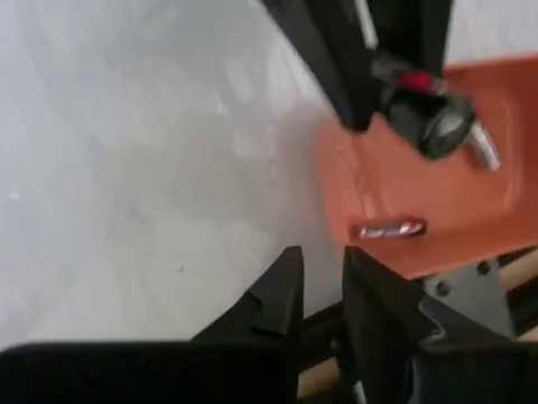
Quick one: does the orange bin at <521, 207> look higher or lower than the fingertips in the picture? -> higher
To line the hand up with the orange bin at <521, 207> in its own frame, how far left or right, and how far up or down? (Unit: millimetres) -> right: 134mm; down: 29mm
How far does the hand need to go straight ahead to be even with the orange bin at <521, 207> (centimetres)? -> 12.1cm
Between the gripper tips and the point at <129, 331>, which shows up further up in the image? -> the gripper tips
